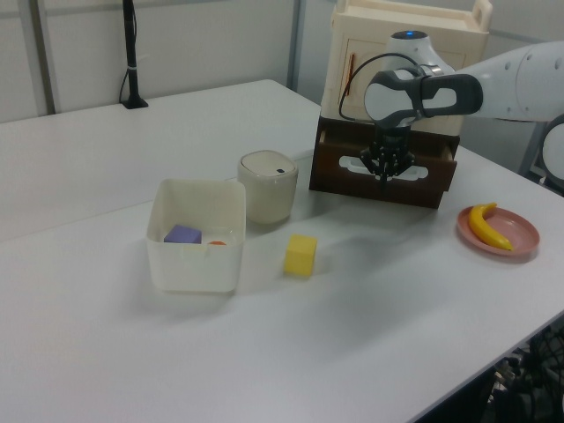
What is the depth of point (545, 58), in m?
0.709
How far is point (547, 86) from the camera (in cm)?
70.3
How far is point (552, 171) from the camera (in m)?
0.651
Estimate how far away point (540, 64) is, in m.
0.713
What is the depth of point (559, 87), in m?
0.690
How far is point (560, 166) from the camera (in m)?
0.635
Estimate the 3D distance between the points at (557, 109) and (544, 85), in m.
0.036
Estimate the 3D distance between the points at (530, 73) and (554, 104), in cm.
5.3
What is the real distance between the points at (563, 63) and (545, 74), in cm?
2.6
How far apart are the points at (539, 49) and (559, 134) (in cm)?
16.3
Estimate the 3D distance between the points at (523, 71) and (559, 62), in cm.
5.0
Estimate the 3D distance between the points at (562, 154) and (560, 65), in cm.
13.8
